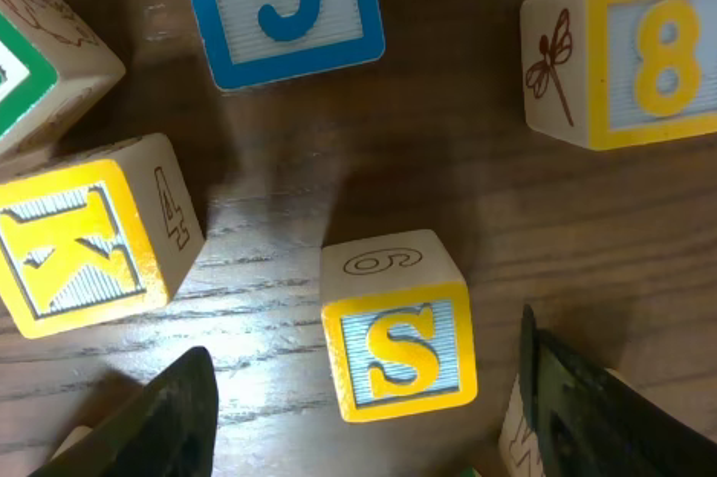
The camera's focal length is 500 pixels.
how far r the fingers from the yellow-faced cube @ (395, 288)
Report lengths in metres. Around 0.020 m.
